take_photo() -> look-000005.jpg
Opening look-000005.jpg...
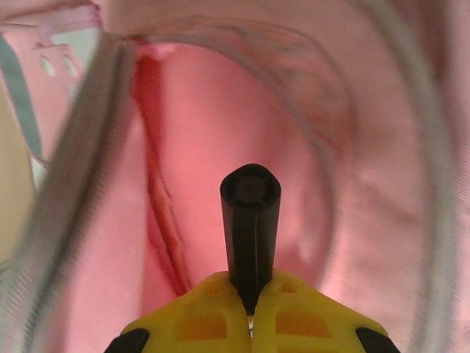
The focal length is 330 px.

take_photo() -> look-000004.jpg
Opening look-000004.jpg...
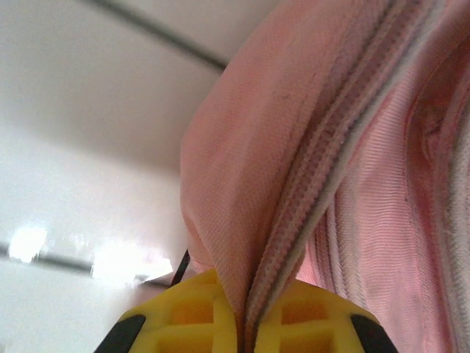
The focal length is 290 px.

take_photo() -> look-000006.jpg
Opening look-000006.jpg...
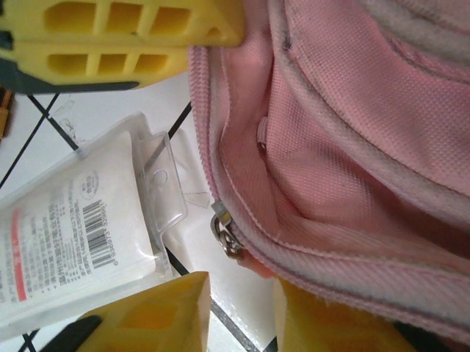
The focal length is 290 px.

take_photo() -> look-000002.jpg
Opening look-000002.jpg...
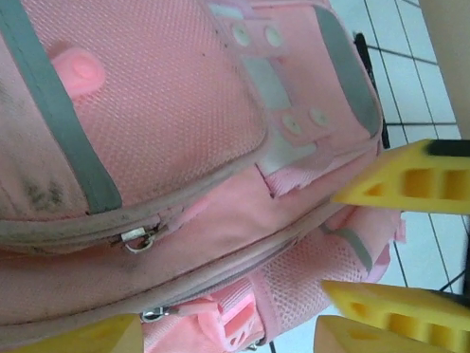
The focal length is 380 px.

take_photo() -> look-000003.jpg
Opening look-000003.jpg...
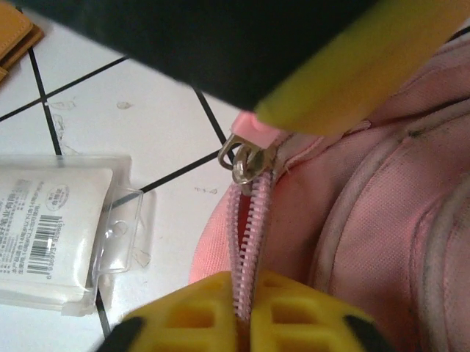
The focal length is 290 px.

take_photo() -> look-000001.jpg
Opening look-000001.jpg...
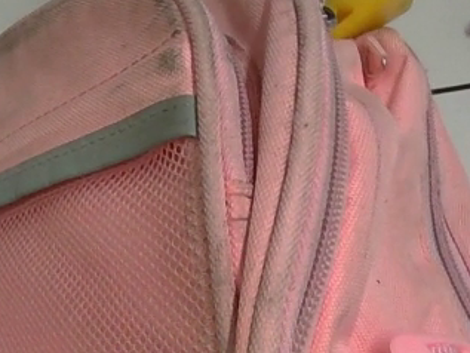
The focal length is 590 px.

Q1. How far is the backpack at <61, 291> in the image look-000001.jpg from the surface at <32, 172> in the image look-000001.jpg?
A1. 0.035 m

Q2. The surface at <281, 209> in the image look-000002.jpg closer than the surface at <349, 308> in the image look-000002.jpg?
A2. No

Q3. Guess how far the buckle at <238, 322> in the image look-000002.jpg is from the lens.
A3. 0.170 m

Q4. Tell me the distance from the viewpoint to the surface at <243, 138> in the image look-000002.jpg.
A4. 0.157 m

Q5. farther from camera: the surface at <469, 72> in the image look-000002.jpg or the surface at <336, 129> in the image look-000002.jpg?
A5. The surface at <469, 72> in the image look-000002.jpg

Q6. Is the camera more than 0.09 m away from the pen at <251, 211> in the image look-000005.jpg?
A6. No

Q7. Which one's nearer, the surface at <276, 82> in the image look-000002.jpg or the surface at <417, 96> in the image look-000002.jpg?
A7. The surface at <276, 82> in the image look-000002.jpg

